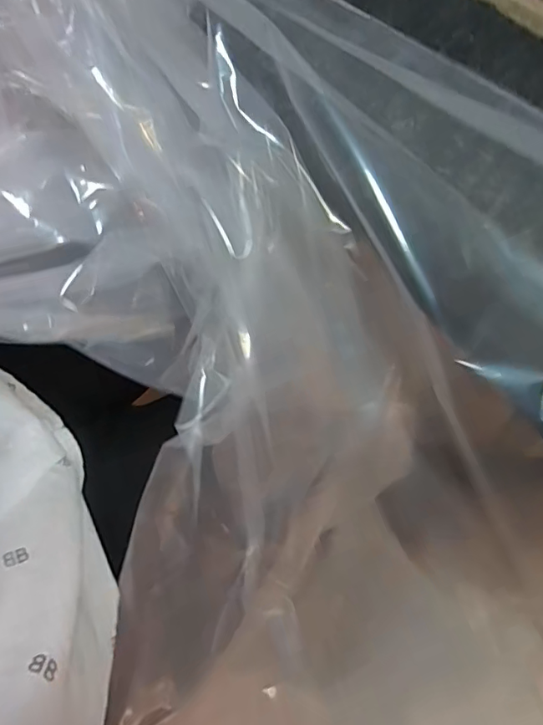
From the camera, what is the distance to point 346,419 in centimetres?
34.6

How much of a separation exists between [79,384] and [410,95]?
1.197 ft

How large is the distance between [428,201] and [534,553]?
1.849ft

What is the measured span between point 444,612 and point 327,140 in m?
0.64

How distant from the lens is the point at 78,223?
0.30m

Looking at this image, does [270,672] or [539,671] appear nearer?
[539,671]

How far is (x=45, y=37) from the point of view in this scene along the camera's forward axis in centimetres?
31.3

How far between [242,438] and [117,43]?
0.895ft

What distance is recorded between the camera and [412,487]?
80.0cm

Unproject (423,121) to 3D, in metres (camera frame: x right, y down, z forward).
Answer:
(0.107, -0.169, 0.327)

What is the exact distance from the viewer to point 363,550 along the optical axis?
0.79 m

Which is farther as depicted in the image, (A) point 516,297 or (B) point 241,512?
(B) point 241,512

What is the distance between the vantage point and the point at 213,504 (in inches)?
13.35

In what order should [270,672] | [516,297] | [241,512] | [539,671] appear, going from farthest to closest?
[270,672] > [539,671] > [241,512] > [516,297]

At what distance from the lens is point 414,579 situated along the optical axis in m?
0.74

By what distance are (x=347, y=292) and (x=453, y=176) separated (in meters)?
0.10

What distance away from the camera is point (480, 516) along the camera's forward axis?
2.448 feet

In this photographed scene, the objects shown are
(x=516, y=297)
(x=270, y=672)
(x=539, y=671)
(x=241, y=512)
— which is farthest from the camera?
(x=270, y=672)

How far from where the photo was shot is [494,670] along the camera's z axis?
63.7cm

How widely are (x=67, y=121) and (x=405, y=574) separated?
0.70m

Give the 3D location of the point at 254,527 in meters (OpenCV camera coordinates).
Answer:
(-0.009, 0.100, 0.342)

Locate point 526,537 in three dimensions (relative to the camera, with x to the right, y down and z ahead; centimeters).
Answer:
(34.3, 22.6, 70.4)
